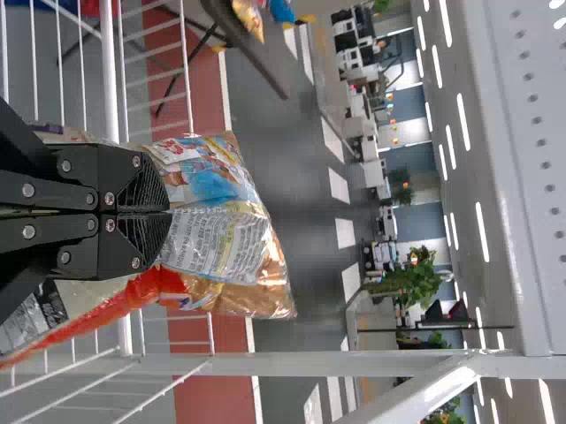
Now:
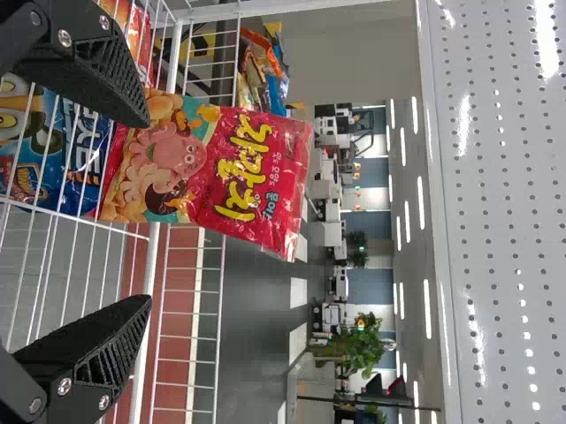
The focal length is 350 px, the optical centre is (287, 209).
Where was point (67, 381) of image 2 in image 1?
on the gripper
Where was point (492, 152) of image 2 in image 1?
out of view
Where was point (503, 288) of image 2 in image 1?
out of view
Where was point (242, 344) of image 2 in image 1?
[295, 285]
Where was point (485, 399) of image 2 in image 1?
[542, 96]
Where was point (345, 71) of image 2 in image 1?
out of view
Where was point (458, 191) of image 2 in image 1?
out of view
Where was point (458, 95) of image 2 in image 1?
out of view
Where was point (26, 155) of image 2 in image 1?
out of view
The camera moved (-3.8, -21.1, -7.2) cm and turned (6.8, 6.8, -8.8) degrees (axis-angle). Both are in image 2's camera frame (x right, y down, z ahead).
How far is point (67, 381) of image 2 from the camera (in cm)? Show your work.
In image 1: it moves with the camera, so can't triangulate
Depth by eye: about 9.2 cm
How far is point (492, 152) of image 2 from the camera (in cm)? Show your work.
In image 1: out of view, so can't triangulate
Depth by eye: about 39.6 cm
